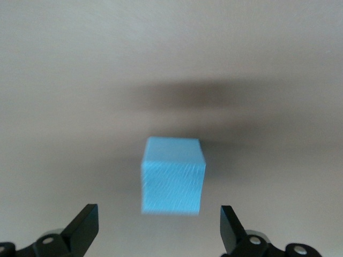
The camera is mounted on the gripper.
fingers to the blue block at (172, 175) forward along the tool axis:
4.9 cm.
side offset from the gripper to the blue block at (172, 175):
Right: 1.0 cm.
